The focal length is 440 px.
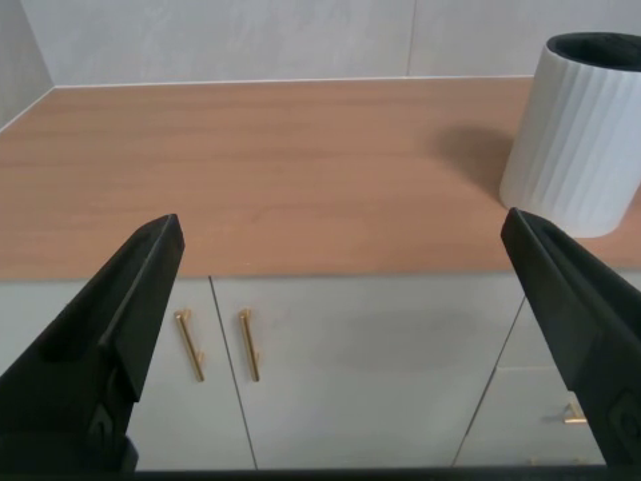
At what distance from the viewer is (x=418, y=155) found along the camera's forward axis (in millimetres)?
690

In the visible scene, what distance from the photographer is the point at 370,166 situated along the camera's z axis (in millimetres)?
664

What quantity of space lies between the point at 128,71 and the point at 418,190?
71.7 centimetres

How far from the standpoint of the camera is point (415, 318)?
1.901ft

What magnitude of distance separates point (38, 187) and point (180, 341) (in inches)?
12.18

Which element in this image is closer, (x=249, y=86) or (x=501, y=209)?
(x=501, y=209)

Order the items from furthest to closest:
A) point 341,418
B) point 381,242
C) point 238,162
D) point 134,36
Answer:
point 134,36 > point 341,418 > point 238,162 > point 381,242

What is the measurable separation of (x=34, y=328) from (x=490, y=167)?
68.4cm

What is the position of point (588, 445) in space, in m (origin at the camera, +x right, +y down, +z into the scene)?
(0.529, 0.405, 0.862)

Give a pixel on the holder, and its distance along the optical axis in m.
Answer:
[594, 127], 0.450 m

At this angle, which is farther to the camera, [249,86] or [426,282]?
[249,86]

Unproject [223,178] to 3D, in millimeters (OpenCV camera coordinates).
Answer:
(-142, -91, 639)

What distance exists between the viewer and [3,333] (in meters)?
0.587

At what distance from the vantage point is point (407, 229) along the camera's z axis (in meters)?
0.541

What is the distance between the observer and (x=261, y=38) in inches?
35.98

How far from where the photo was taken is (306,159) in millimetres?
681

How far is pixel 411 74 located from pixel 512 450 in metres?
0.820

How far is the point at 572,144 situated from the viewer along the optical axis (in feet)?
1.546
